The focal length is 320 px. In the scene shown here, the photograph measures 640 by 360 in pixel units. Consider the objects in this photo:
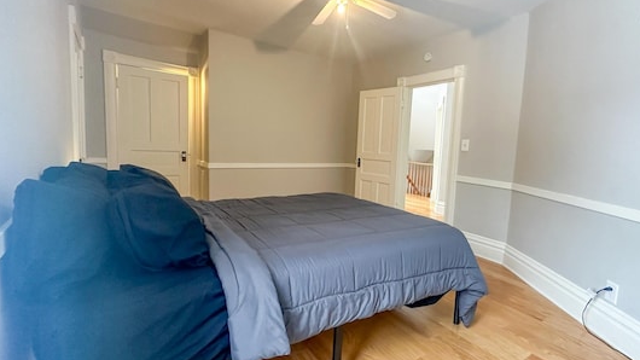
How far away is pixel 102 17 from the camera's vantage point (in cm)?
358

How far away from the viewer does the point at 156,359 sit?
3.62 feet

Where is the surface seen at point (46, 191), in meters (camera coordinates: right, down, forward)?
(-0.82, 0.03, 1.04)

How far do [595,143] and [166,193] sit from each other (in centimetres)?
259

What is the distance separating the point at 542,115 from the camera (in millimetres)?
2579

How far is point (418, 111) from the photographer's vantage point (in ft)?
28.0

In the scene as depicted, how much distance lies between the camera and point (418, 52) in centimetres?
389

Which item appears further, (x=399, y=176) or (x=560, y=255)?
(x=399, y=176)

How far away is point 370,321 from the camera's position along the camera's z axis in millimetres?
2127

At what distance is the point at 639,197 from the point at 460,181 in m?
1.78

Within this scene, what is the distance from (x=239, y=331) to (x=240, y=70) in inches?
138

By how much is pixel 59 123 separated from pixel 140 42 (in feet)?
7.81

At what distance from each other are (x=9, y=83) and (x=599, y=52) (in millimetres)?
3128

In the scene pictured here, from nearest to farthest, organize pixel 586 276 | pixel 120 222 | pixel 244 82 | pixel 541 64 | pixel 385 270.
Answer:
pixel 120 222
pixel 385 270
pixel 586 276
pixel 541 64
pixel 244 82

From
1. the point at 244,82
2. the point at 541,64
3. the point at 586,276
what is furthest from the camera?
the point at 244,82

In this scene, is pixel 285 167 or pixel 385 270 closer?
pixel 385 270

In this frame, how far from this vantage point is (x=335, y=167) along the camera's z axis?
5021 mm

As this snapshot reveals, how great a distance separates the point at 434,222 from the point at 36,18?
2.32m

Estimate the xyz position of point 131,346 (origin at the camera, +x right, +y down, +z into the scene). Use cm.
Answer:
(-58, 52, 106)

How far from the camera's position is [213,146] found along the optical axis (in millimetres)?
4006

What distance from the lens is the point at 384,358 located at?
174cm

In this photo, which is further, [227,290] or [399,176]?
[399,176]

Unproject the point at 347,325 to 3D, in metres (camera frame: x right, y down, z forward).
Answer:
(0.18, 0.94, 2.08)
